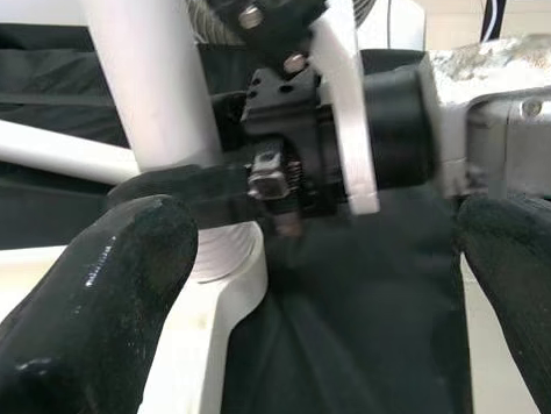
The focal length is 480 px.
**Tell me the distance between the spot at pixel [284, 368] and the spot at pixel [56, 147]. [millimeters] Roughly is fine.**
204 millimetres

**Tell me the distance between the spot at pixel [286, 163] and the socket located at [224, 257]. [millimeters] Roughly is fine.**
70 millimetres

**Tell me the distance between the spot at pixel [151, 64] and the spot at pixel [252, 234]. [millimeters] Roughly is fine.**
100 millimetres

**Tell me the distance between the spot at pixel [135, 63] and the spot at pixel [343, 188]. [millimeters] Roughly is fine.**
88 millimetres

**So how far away from us is the socket located at [224, 257] in this picture in millimeters? Roughly is fine.**
222 millimetres

**Report the depth value at the spot at pixel [56, 147]. [millimeters] Roughly is fine.**
306 millimetres

**Tell me the distance from the camera to the spot at pixel [284, 368]. [millimeters] Roughly is fine.**
217 millimetres

